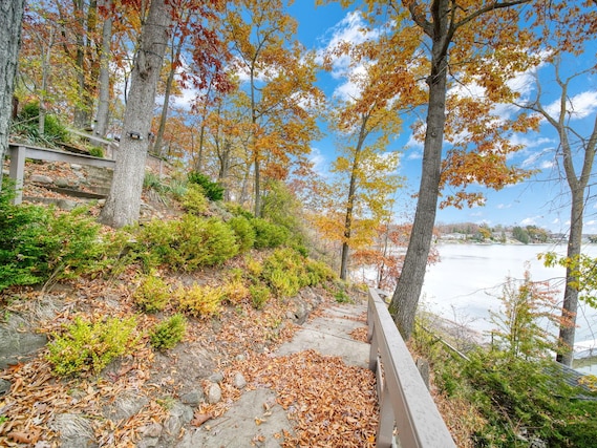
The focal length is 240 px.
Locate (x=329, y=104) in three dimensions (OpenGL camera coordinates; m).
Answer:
(1.29, 4.75, -9.30)

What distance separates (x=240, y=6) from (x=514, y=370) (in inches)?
487

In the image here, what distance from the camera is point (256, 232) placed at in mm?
6158

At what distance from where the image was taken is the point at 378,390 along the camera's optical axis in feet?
7.80

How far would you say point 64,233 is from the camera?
7.69 feet

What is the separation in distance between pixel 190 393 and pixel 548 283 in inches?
177

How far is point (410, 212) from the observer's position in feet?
38.4

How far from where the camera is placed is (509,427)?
3.14 m

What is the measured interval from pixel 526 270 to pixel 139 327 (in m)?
9.35

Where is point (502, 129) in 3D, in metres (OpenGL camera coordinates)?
(4.10, 1.90, -4.54)

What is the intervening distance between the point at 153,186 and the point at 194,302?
3815mm

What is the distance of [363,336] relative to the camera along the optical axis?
395cm

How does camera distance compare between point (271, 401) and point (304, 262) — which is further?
point (304, 262)

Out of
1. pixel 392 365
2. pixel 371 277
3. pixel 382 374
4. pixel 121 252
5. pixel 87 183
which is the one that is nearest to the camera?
pixel 392 365

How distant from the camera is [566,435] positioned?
305 centimetres

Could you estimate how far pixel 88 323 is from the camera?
210cm

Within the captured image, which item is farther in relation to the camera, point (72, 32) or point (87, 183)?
point (72, 32)

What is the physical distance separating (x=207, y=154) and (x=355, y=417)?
20.8 metres

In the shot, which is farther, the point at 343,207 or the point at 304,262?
the point at 343,207

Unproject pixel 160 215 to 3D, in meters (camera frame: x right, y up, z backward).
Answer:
(-2.79, 0.17, -4.92)

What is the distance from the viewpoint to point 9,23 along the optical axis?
1661 mm

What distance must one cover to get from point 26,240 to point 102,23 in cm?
1228

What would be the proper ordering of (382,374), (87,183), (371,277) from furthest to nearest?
1. (371,277)
2. (87,183)
3. (382,374)
